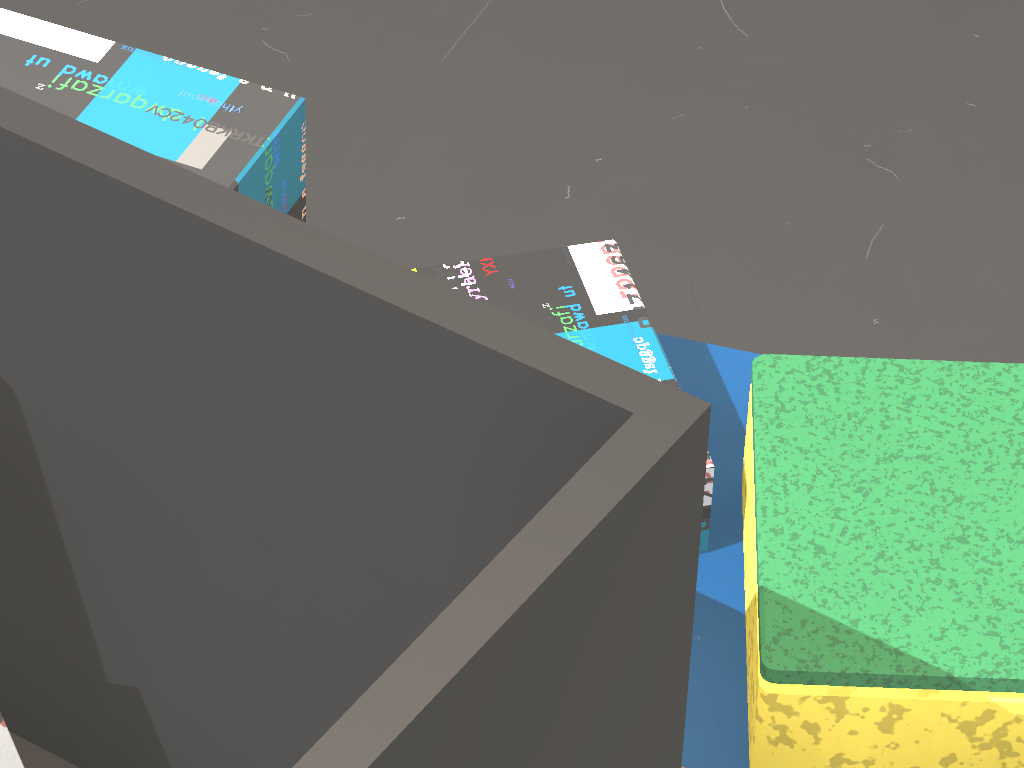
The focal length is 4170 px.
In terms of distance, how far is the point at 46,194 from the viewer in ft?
2.551

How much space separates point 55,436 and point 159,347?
45 mm

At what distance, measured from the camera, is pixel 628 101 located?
7.531ft

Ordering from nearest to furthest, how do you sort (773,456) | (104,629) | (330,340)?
(330,340)
(104,629)
(773,456)

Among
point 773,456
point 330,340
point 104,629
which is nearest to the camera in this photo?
point 330,340

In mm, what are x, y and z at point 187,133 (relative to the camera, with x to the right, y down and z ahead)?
(-72, -56, 930)

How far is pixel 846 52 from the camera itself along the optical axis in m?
2.335

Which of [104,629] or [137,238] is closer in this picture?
[137,238]

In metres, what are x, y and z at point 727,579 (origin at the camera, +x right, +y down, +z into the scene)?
(0.048, 0.044, 0.934)

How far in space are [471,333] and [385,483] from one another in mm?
47

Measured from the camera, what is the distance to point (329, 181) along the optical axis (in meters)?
2.235

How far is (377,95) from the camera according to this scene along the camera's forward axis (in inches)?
90.27

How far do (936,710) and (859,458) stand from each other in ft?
0.221

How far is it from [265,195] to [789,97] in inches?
54.59

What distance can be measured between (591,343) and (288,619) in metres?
0.164

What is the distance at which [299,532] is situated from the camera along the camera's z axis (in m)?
0.792

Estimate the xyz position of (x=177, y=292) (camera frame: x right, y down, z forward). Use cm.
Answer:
(-6.2, -1.7, 77.2)

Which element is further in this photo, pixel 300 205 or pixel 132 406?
pixel 300 205

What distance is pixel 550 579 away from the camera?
69.0cm

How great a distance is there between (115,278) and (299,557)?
6.5 cm

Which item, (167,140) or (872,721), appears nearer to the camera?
(872,721)

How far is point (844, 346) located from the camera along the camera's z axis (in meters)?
2.146

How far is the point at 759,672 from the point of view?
86.9 centimetres
